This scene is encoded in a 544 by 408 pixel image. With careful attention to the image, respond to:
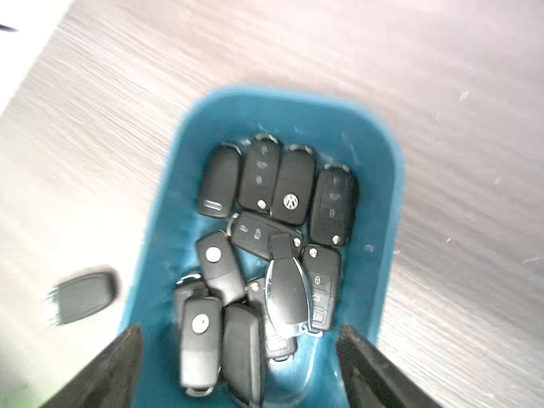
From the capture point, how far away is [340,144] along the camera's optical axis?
206 millimetres

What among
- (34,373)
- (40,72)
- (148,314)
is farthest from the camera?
(40,72)

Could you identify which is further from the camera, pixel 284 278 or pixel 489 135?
pixel 489 135

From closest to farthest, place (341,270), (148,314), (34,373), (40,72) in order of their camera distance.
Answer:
(148,314) < (341,270) < (34,373) < (40,72)

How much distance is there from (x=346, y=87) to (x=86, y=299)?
33.1 centimetres

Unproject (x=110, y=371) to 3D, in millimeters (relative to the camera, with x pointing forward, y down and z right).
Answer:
(66, 49, -51)

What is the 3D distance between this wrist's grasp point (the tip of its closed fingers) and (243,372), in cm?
10.6

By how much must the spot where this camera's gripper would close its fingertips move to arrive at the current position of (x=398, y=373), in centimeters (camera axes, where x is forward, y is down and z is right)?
(-2.4, -0.5, 4.6)

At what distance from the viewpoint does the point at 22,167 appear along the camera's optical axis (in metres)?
0.260

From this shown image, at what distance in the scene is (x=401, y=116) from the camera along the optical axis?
9.06 inches

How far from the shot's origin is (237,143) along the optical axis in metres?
0.216

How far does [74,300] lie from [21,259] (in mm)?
102

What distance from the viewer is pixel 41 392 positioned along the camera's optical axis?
0.216 meters

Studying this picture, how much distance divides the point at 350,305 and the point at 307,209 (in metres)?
0.076

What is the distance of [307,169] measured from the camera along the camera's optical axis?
0.684 feet

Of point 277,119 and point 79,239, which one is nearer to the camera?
point 277,119

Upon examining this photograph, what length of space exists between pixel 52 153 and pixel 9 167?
0.068m

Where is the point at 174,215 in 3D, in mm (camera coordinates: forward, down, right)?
(174, 8, -78)

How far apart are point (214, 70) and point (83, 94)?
175 mm

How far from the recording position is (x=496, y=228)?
21.0 cm

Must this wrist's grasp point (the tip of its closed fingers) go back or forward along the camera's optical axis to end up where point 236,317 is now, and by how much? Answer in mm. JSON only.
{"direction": "forward", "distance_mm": 87}

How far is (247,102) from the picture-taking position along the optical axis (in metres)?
0.177

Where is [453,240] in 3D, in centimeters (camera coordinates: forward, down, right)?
(21.1, 2.9, 15.2)

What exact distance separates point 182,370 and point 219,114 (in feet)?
0.618

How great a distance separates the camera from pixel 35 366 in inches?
8.69

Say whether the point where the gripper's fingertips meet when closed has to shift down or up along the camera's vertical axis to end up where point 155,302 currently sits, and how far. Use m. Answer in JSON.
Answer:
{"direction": "down", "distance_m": 0.022}
